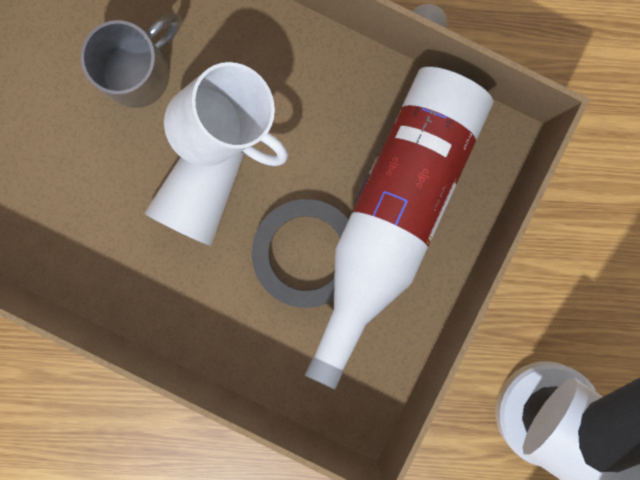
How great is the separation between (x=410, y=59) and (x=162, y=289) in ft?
1.15

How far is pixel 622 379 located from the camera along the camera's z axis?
1.12 meters

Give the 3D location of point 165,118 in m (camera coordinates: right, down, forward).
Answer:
(-0.147, -0.116, 1.034)

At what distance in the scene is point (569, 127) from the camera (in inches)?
37.70

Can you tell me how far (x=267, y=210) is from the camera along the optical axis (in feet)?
3.68

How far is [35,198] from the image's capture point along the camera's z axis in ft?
3.68

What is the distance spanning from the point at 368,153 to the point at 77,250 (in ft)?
1.04

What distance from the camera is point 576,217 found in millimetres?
1126

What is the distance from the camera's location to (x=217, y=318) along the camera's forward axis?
3.681ft

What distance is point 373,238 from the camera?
3.136ft

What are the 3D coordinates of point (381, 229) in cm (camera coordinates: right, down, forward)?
(5.4, -0.9, 95.6)

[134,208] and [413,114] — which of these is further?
[134,208]

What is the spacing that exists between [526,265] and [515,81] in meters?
0.21

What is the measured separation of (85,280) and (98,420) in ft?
0.48

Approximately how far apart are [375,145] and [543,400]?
1.009ft

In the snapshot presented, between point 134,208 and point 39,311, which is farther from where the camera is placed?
point 134,208

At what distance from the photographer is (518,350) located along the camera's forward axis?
1.12m

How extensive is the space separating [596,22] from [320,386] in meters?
0.47

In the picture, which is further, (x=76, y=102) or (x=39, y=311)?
(x=76, y=102)

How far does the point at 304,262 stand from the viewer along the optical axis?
1.12 meters

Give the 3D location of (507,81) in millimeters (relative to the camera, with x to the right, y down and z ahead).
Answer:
(175, -148, 1017)
